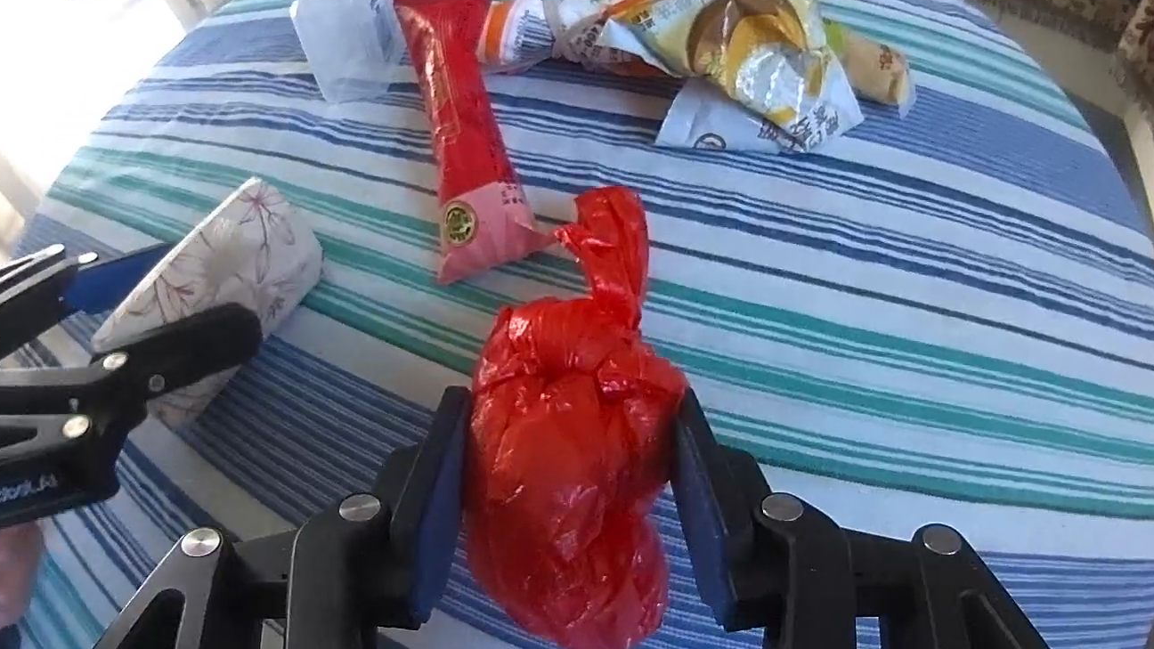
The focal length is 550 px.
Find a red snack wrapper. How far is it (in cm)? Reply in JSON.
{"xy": [483, 214], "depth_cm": 16.3}
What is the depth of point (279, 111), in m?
0.25
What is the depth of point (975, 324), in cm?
14.5
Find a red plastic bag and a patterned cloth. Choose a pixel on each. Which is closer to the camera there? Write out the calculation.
Red plastic bag: pixel (572, 410), depth ≈ 9.7 cm
Patterned cloth: pixel (924, 318), depth ≈ 15.0 cm
Depths: 9.7 < 15.0
Closer to the camera: red plastic bag
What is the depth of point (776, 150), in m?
0.19
